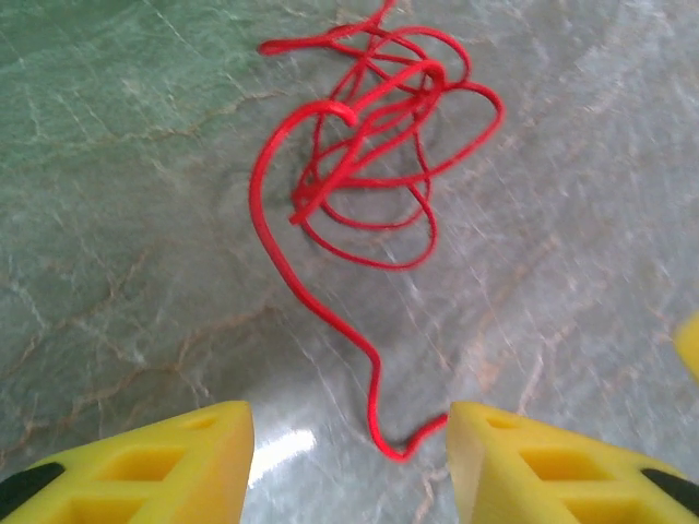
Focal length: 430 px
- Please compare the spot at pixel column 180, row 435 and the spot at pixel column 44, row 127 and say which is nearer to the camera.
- the spot at pixel column 180, row 435
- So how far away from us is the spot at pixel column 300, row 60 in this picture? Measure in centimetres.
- 13.2 centimetres
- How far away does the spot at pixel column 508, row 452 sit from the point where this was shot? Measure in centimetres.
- 6.8 centimetres
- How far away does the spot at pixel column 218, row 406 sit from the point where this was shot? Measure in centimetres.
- 8.7 centimetres
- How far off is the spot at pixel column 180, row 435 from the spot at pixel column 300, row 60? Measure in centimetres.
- 11.0 centimetres
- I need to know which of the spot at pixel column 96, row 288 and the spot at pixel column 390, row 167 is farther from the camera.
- the spot at pixel column 390, row 167
